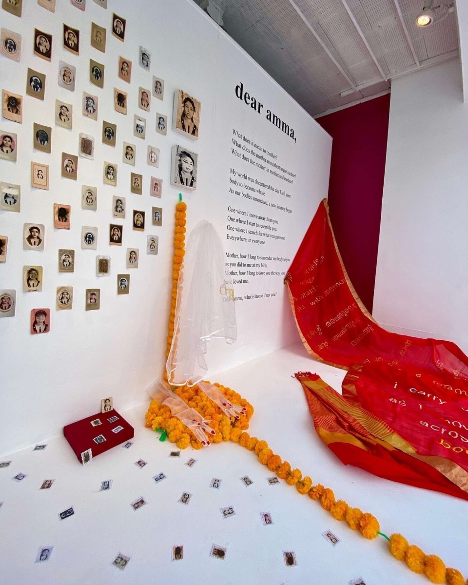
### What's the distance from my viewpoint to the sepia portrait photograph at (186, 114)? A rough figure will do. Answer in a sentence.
The estimated depth of the sepia portrait photograph at (186, 114) from the camera is 1.9 m.

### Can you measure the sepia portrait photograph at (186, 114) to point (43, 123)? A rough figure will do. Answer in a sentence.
Going straight from the sepia portrait photograph at (186, 114) to point (43, 123) covers 0.7 m.

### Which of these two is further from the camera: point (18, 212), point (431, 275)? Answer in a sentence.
Of point (18, 212) and point (431, 275), the one with the larger depth is point (431, 275).

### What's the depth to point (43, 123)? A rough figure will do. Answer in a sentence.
The scene depth at point (43, 123) is 1.4 m.

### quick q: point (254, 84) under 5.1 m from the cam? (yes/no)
Yes.

